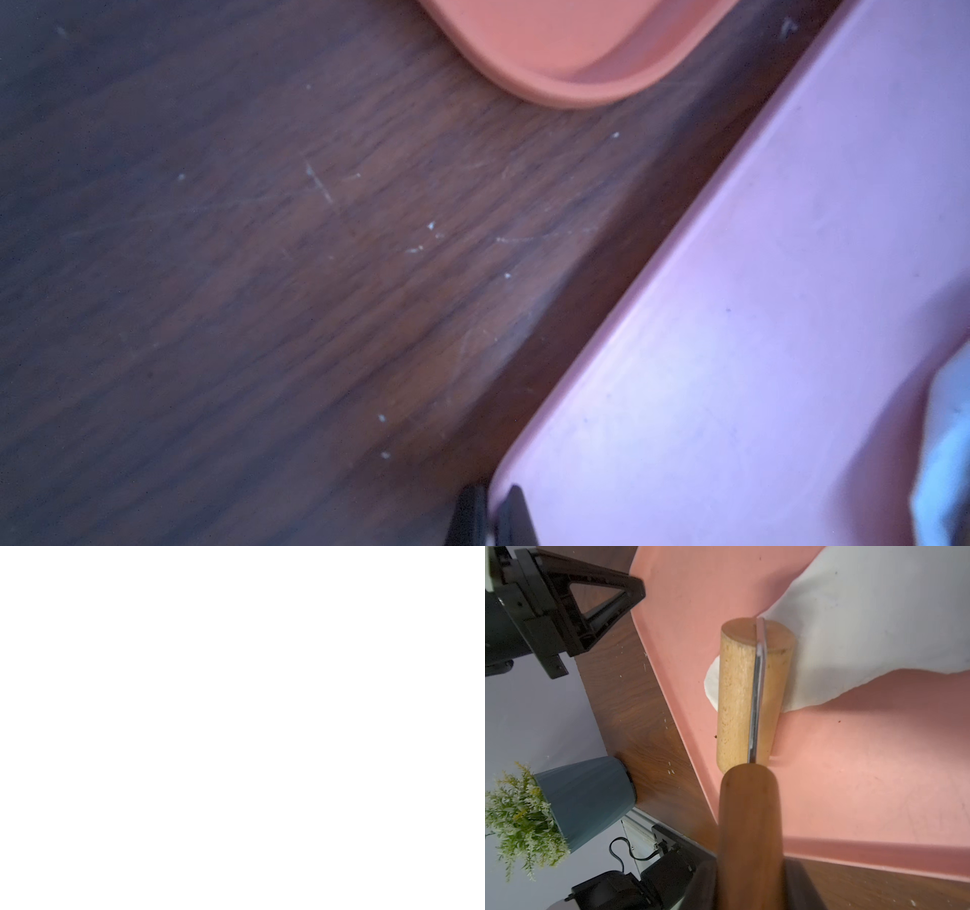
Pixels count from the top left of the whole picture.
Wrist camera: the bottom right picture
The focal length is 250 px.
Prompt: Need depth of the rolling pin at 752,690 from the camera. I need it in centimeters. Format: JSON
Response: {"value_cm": 12.1}

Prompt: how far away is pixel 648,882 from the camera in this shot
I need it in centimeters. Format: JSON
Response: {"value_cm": 36.1}

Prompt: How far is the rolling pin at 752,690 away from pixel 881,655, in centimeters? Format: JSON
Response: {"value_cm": 6.5}

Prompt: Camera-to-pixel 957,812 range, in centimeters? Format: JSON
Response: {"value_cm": 12.1}

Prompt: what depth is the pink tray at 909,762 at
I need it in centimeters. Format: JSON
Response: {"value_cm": 12.8}

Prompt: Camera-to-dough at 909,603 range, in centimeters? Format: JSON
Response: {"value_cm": 10.6}

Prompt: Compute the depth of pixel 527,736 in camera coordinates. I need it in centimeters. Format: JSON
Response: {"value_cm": 54.0}

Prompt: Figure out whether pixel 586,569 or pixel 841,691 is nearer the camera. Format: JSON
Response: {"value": "pixel 841,691"}

